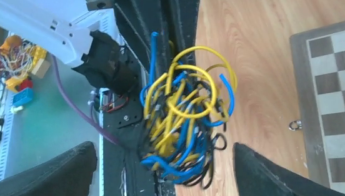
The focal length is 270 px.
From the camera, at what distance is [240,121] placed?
0.446 m

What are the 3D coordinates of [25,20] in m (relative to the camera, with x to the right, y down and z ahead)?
(-0.218, -0.114, 0.407)

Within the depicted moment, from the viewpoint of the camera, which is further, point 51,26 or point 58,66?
point 58,66

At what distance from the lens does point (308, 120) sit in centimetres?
37.1

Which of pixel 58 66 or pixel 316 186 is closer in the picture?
pixel 316 186

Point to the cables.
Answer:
(185,121)

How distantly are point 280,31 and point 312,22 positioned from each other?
52mm

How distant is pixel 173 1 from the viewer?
145 millimetres

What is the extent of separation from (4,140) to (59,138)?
24.4 cm

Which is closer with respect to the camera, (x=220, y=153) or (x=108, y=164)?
(x=220, y=153)

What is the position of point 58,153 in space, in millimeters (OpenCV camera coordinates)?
(-271, 131, 632)

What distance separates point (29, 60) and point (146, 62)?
0.740 m

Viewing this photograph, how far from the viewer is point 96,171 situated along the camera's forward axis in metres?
0.550

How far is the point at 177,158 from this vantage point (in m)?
0.128

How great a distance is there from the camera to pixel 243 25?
52.3 cm

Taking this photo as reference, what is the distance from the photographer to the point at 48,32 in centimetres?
42.8

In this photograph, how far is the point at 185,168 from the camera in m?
0.128

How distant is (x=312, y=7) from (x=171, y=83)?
428 millimetres
